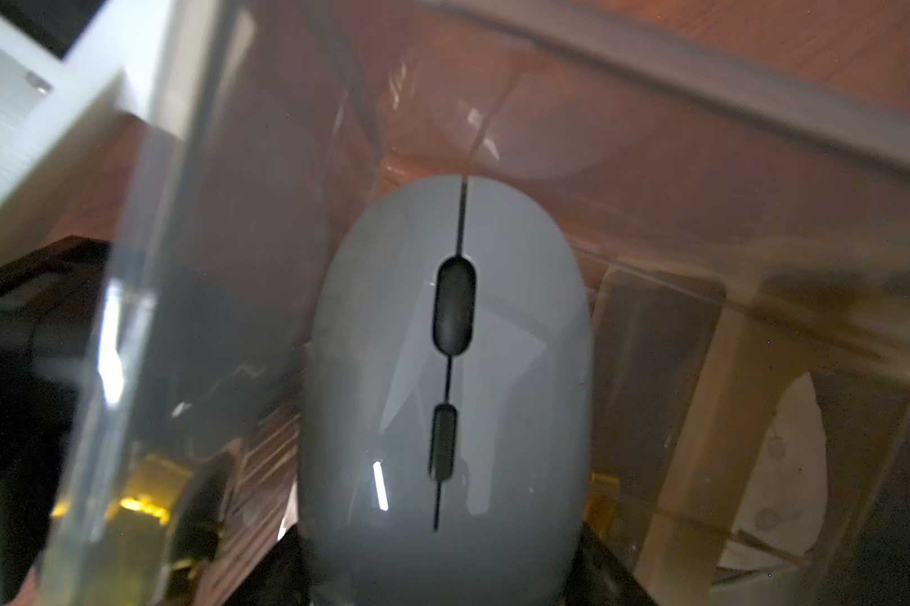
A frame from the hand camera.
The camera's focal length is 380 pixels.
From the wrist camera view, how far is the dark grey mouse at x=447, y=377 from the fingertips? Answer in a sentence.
The Euclidean distance from the gripper fingertips to the dark grey mouse at x=447, y=377 is 4.9 centimetres.
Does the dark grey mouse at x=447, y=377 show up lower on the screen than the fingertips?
No.
